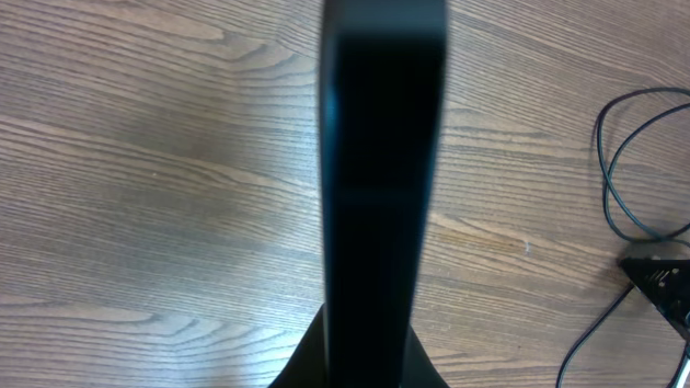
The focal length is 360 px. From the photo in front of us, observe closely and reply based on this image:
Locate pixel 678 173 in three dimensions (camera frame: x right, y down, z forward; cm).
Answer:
(44.0, -2.7, 46.4)

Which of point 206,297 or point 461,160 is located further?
point 461,160

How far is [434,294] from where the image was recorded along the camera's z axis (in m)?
0.418

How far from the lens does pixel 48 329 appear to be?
33.7 centimetres

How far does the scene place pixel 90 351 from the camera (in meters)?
0.348

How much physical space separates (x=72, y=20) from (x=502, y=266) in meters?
0.502

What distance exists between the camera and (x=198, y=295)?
36.2 cm

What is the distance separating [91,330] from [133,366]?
0.055 metres

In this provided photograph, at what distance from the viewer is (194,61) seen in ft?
1.071

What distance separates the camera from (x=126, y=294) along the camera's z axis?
1.138 ft

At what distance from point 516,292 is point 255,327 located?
1.037ft

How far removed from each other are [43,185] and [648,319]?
2.441ft

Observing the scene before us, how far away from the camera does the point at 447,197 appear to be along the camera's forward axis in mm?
401

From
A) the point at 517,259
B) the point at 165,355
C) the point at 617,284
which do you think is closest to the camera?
the point at 165,355

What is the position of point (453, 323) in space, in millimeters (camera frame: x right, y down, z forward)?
(132, 157, 430)

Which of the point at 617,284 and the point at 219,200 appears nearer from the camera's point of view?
the point at 219,200

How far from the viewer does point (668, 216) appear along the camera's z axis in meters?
0.472

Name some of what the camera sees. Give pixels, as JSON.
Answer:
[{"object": "phone", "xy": [383, 160]}]
